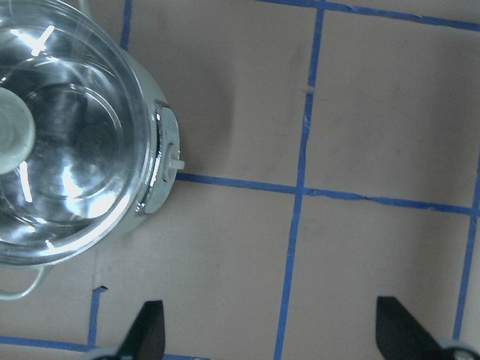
Side offset from my fingertips to the lid located at (75,173)? (in mm) Leave out the unit. Count right as positive.
-204
How far ahead, along the approach direction, is the lid located at (75,173) from the gripper fingers? (in mm) Leave out the unit.
244
Am I supposed to move up or down in my camera frame to point at the lid located at (75,173)?
up
